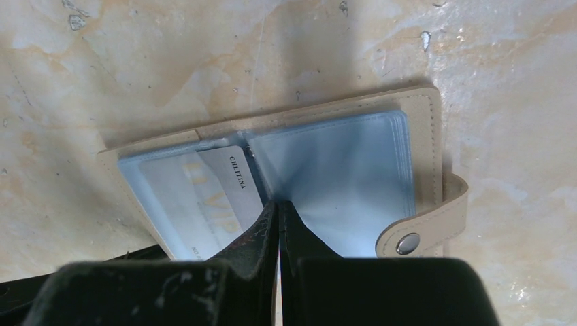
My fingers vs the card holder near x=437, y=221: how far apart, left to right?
6.1 cm right
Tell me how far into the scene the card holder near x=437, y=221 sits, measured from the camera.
11.1 cm
